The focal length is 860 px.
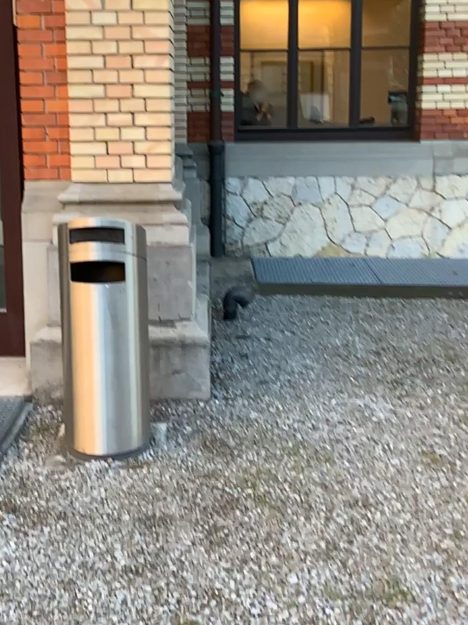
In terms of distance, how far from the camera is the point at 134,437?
3853 millimetres

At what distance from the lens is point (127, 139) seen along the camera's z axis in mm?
4242

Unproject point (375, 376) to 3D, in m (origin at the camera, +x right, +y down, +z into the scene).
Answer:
(0.77, 0.34, 4.84)

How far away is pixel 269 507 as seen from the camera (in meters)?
3.36

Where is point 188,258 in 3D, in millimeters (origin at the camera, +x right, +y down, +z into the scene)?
(-231, -273, 4325)

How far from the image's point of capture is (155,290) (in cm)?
430

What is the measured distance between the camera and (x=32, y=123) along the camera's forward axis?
14.8 ft

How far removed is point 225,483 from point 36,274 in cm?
178

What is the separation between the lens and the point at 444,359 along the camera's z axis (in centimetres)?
506

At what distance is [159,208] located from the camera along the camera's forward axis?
14.0 feet

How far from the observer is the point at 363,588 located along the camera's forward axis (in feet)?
9.44

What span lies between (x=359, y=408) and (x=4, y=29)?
2.70 metres

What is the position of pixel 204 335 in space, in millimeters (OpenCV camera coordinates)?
(-154, 118, 4496)

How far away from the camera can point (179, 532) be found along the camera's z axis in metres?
3.16
